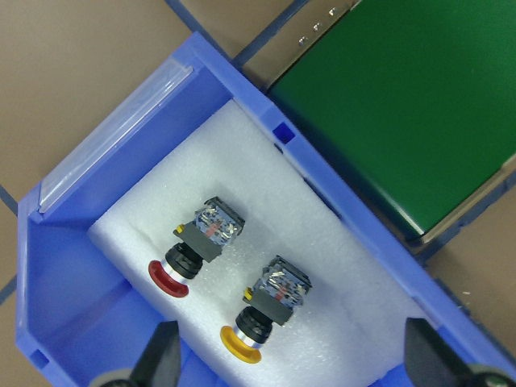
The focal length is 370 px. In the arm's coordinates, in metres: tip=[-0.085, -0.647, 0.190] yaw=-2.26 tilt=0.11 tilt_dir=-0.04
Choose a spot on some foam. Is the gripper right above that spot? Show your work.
Foam: pixel (341, 340)
Where the gripper would land: (288, 258)
Offset right in the image ≈ 0.043 m
Offset up in the image ≈ -0.071 m
Image right, in the arm's axes = (cos(yaw), sin(yaw)) = (cos(-2.26), sin(-2.26)) = (-0.636, -0.772)
Image up, in the arm's axes = (-sin(yaw), cos(yaw)) = (0.772, -0.636)
Move = offset right * image right + offset up * image up = 0.043 * (-0.636, -0.772) + (-0.071) * (0.772, -0.636) = (-0.082, 0.012) m
Target = tip + move = (-0.085, -0.647) + (-0.082, 0.012) = (-0.167, -0.635) m
Length of the move = sqrt((-0.082)^2 + 0.012^2) = 0.083 m
Lined up (within 0.02 m)? 0.083 >= 0.02, so no
